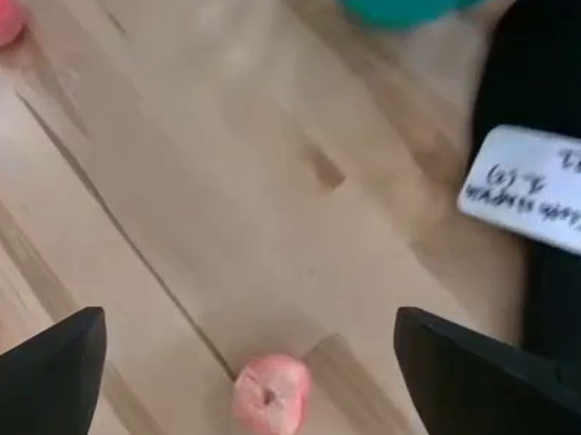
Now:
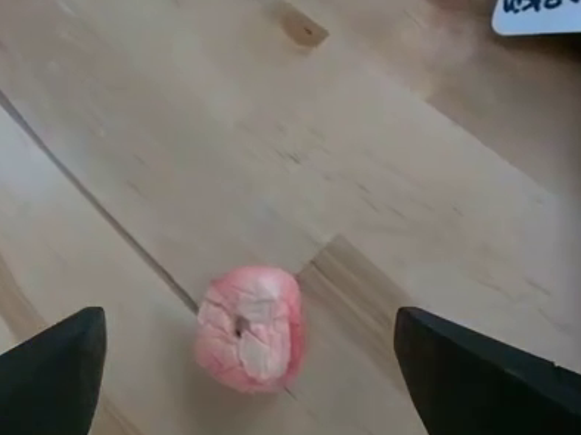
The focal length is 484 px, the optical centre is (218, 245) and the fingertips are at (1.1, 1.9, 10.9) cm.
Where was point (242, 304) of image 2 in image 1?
[271, 382]
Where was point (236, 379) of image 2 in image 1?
[262, 432]
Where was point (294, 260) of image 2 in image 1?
[303, 345]
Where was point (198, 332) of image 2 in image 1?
[236, 395]
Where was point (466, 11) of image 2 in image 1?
[443, 185]
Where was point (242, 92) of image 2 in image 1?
[277, 211]
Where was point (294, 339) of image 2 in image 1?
[303, 410]
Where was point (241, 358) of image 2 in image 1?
[268, 420]
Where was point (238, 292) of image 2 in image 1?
[269, 374]
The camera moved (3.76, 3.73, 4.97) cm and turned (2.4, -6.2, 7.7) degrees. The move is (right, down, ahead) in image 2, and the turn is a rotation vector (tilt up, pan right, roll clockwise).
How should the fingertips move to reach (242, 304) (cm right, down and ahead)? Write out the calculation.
Match in image 1: (271, 382)
Lens distortion: small
With the camera's turn undone = (271, 382) rotated by (-2.4, 6.2, -7.7) degrees = (346, 395)
Parallax in x = 346 − 242 = 104 px
Pixels from centre = 346 − 218 = 128 px
Depth = (focal length × move right − pixels from centre × move ahead) / parallax = (484 × 3.76 − 128 × 4.97) / 104 = (1819.84 − 636.16) / 104 = 1183.68 / 104 = 11.4 cm
Right of the camera = (x − centre x) × depth / focal length = (242 − 218) × 11.4 / 484 = 0.6 cm
Down from the camera = (y − centre y) × depth / focal length = (304 − 245) × 11.4 / 484 = 1.4 cm
From the fingertips = (right, down, depth) − fingertips = (0.6, 1.4, 11.4) − (1.1, 1.9, 10.9) = (-0.5, -0.5, 0.5) cm
Is that point where the fingertips would close? maybe
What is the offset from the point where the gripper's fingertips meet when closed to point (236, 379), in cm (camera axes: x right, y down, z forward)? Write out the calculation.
Match in image 1: (262, 432)
Lens distortion: small
With the camera's turn undone = (262, 432) rotated by (-2.4, 6.2, -7.7) degrees = (344, 448)
Parallax in x = 344 − 236 = 108 px
Pixels from centre = 344 − 218 = 126 px
Depth = (focal length × move right − pixels from centre × move ahead) / parallax = (484 × 3.76 − 126 × 4.97) / 108 = (1819.84 − 626.22) / 108 = 1193.62 / 108 = 11.1 cm
Right of the camera = (x − centre x) × depth / focal length = (236 − 218) × 11.1 / 484 = 0.4 cm
Down from the camera = (y − centre y) × depth / focal length = (379 − 245) × 11.1 / 484 = 3.1 cm
From the fingertips = (right, down, depth) − fingertips = (0.4, 3.1, 11.1) − (1.1, 1.9, 10.9) = (-0.7, 1.2, 0.2) cm
Is that point where the fingertips would close? maybe
